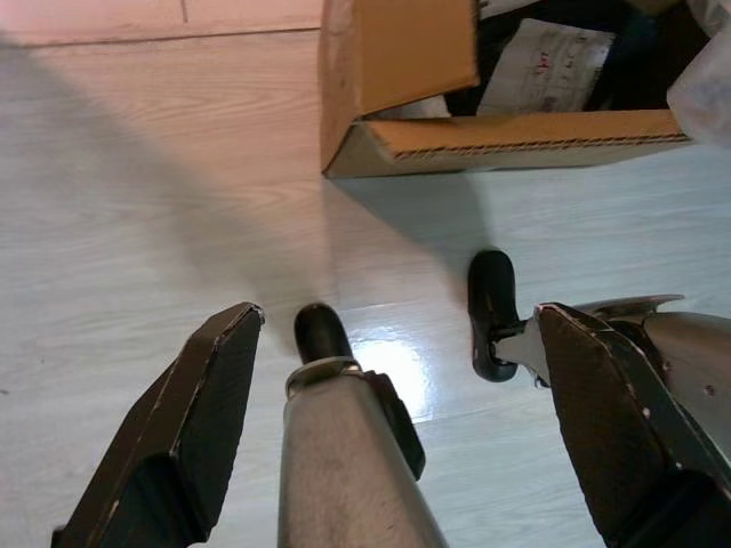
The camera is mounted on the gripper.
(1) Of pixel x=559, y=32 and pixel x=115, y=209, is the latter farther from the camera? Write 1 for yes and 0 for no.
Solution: 1
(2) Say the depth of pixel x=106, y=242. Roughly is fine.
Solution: 606 mm.
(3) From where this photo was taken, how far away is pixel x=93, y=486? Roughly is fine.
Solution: 65 mm.
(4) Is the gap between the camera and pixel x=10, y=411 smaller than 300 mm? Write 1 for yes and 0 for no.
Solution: 0
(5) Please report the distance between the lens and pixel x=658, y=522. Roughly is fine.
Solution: 71 mm.
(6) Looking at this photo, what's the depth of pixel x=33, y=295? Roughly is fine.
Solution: 587 mm.
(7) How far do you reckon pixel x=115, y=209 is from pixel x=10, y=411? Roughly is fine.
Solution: 287 mm.
